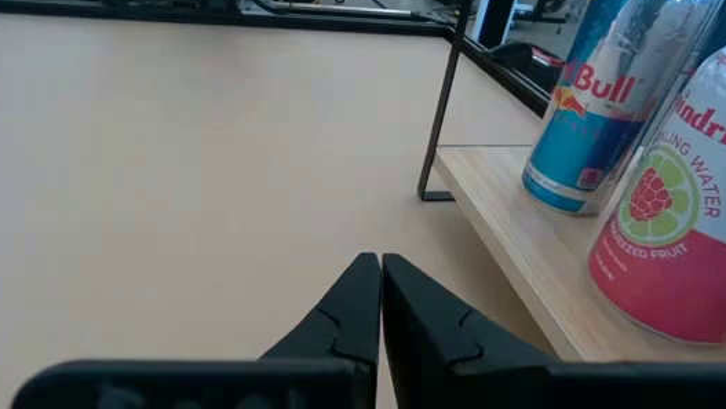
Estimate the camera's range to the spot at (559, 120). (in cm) 26
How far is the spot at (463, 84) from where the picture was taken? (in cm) 58
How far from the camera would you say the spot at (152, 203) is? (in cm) 29
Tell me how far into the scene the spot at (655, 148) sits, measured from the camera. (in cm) 19
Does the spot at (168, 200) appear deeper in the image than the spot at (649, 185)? yes
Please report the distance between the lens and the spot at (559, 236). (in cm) 26
